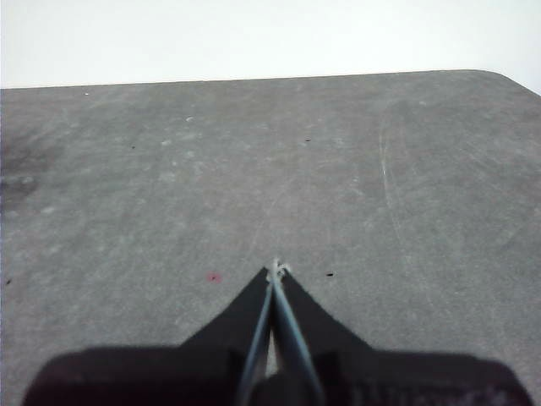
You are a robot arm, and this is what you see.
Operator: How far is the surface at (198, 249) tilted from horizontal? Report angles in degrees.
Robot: 0°
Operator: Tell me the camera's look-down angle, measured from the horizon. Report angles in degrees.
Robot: 34°
